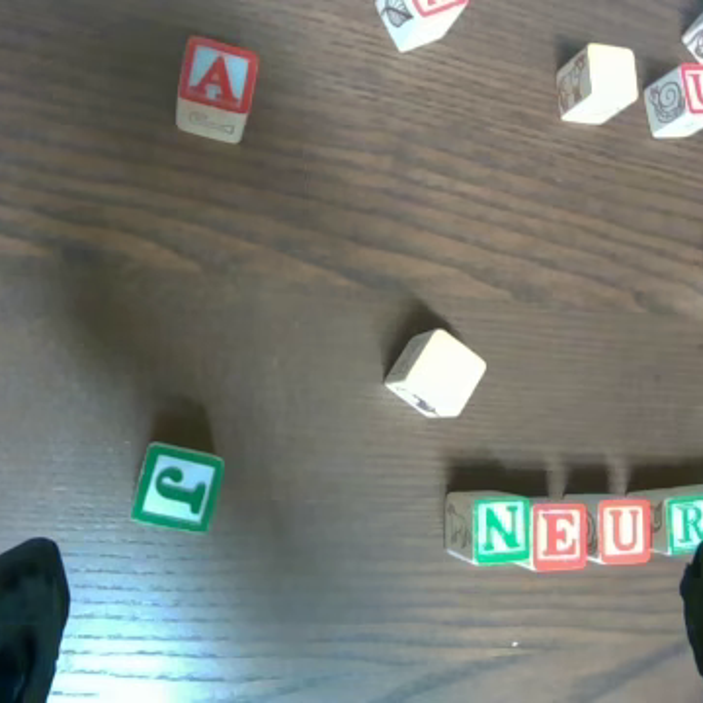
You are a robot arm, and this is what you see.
From the point of view of a person staring straight into this camera, is the pale-sided cube at (596, 79) toward their left or right?
Left.
For an observer opposite the camera and looking at it, does the pale-sided cube at (596, 79) appear to the left of the green cube at (180, 477)?
Yes.
